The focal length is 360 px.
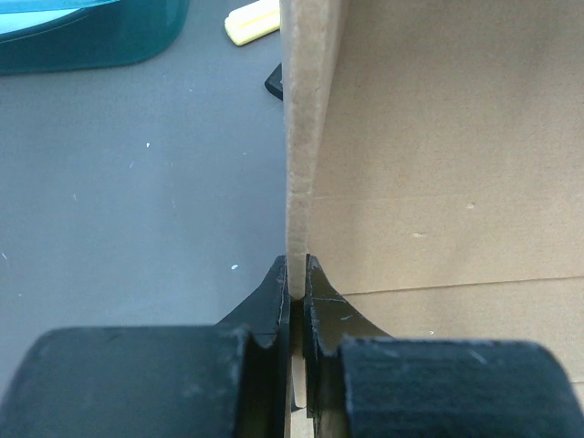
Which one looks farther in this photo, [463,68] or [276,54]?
[276,54]

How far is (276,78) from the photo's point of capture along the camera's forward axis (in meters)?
0.251

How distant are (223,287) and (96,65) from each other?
7.49 inches

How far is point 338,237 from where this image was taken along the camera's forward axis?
7.11 inches

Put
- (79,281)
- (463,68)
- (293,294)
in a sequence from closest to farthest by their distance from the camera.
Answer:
(293,294) < (463,68) < (79,281)

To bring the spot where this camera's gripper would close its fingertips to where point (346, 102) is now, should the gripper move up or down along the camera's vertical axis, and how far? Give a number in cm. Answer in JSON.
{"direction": "up", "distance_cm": 6.7}

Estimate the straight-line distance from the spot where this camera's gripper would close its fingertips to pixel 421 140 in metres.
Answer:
0.075

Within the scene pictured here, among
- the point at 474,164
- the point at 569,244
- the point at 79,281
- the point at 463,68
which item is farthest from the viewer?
the point at 79,281

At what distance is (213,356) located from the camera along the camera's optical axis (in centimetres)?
3.3

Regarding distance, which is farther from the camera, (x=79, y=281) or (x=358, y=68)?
(x=79, y=281)

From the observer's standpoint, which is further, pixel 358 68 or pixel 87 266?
pixel 87 266

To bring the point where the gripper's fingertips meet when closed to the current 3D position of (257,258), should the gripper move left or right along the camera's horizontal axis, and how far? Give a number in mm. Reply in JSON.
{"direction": "left", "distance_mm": 25}

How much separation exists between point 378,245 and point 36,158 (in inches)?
9.18

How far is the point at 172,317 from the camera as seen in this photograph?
211 mm

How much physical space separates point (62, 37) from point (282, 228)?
18.9 centimetres

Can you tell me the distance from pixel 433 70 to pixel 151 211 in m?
0.182

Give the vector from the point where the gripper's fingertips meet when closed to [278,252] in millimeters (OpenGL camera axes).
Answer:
(-12, -1, -75)

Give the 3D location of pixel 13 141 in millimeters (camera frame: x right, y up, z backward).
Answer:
(-196, 54, -244)

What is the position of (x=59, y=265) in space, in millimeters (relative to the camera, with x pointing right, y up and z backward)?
(-147, -29, -219)

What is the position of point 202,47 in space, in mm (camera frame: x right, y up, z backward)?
(-72, 132, -271)

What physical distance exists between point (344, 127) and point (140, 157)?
0.157m

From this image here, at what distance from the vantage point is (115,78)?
0.261 meters

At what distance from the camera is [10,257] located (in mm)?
219

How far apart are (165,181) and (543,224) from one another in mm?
224

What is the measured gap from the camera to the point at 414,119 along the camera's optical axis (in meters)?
0.149

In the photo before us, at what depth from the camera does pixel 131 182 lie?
0.776 feet

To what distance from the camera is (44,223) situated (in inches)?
8.92
